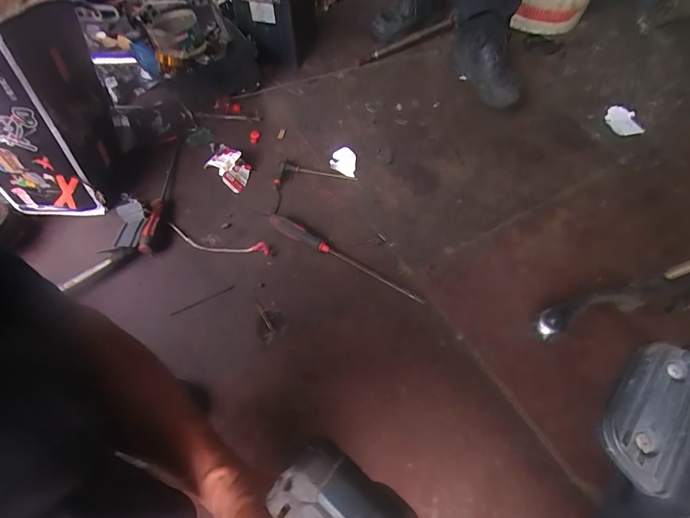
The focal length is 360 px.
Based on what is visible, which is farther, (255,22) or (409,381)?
(255,22)

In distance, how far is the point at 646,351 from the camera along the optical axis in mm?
271

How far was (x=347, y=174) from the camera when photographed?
79.6 cm

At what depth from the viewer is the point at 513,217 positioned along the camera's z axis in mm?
705

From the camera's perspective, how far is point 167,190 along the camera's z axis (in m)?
0.726

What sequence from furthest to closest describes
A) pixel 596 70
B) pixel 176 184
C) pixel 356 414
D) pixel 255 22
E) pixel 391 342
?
1. pixel 255 22
2. pixel 596 70
3. pixel 176 184
4. pixel 391 342
5. pixel 356 414

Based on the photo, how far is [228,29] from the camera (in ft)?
3.411

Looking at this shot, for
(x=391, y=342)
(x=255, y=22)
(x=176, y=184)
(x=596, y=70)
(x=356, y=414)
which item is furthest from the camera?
(x=255, y=22)

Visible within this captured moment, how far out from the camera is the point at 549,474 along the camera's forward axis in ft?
1.525

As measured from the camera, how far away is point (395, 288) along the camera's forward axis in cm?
61.8

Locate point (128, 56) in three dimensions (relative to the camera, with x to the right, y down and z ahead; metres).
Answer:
(-0.611, -0.573, 1.020)

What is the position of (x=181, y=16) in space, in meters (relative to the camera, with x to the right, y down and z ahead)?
(-0.418, -0.618, 0.922)

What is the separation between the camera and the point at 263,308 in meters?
0.597

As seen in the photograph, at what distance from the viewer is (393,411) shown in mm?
511

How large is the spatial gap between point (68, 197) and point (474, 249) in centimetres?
73.2

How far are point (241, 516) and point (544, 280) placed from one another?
22.64 inches

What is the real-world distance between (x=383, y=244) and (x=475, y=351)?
0.242 m

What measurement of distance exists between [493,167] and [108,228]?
80.0 cm

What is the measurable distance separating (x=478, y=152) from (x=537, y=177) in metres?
0.132

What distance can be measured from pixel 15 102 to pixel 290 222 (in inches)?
16.41

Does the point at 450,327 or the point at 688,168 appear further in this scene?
the point at 688,168

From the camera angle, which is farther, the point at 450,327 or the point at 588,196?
the point at 588,196

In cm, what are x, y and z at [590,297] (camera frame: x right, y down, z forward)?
(36.9, 5.7, 54.2)
